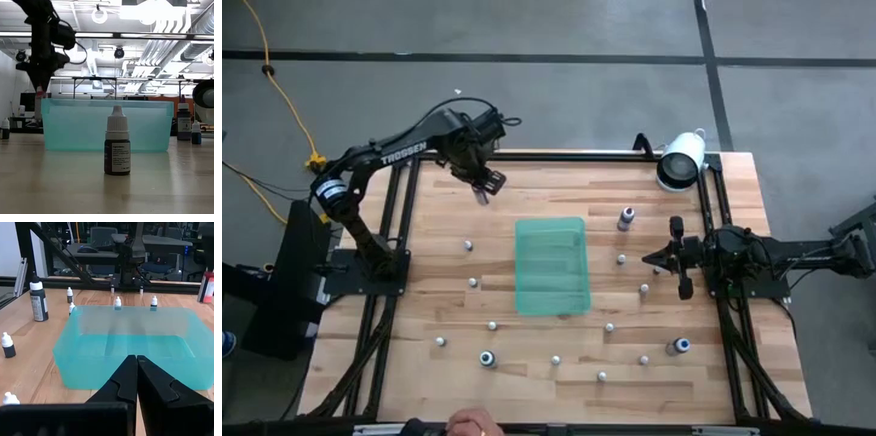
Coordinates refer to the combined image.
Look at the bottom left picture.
left or right for the tray near [143, 346] -> right
how far forward along the gripper's pointing direction is the tray near [143, 346] relative to the finger tips
I need it in cm. -> 27.0
